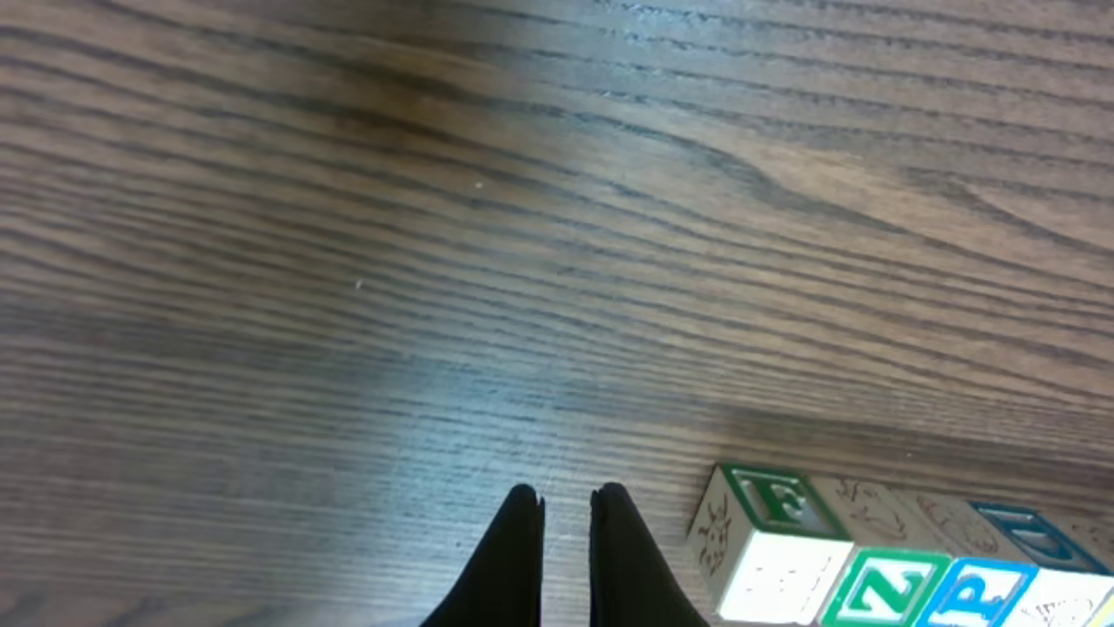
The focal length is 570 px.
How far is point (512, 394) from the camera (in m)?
0.154
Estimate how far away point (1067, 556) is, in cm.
17.0
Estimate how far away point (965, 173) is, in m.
0.144
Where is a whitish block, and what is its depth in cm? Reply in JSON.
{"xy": [771, 546], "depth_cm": 14.6}
